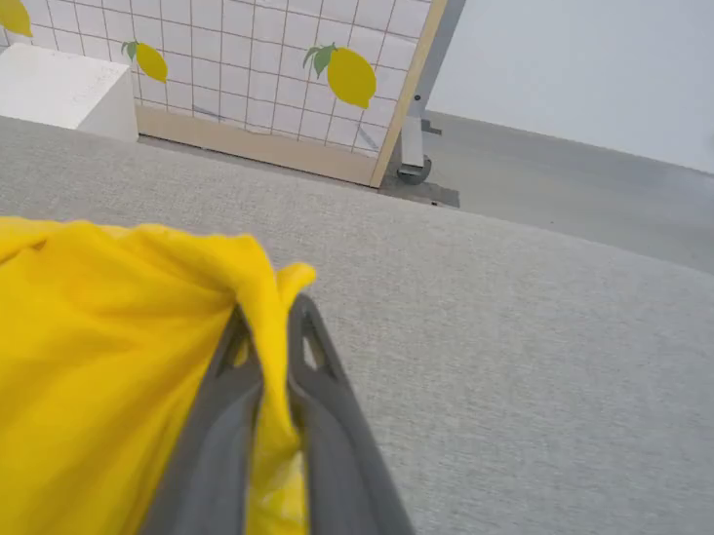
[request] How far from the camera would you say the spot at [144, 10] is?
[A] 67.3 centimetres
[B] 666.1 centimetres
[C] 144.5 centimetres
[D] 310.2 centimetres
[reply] A
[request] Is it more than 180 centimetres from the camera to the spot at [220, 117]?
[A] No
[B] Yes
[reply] A
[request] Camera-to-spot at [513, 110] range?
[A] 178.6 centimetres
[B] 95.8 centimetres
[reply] B
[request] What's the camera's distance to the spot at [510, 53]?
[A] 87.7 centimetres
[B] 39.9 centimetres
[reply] A
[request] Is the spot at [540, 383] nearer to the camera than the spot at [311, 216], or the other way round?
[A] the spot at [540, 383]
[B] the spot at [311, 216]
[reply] A
